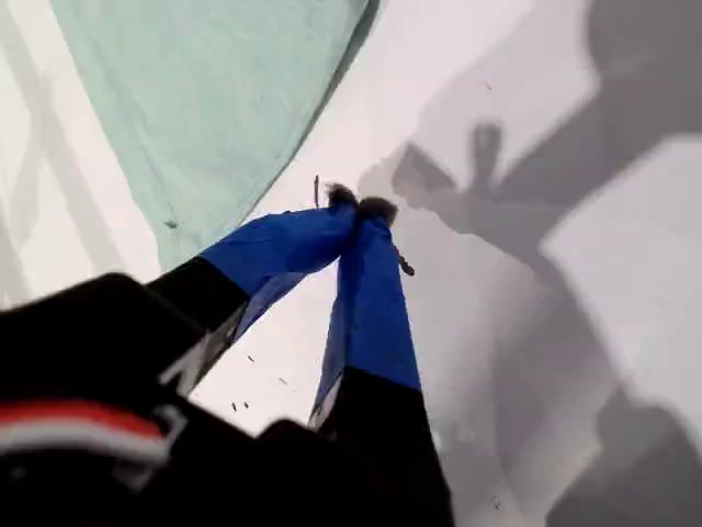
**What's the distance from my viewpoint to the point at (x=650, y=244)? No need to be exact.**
120 mm

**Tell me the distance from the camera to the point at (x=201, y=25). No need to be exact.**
199 mm

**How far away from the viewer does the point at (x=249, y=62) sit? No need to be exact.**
187 mm

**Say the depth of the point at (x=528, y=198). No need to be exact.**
134 mm

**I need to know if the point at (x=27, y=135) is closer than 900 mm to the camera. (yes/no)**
yes

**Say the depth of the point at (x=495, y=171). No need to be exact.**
139 mm

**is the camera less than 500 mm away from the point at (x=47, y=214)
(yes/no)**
yes

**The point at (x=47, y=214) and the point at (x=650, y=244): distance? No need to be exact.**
368 mm

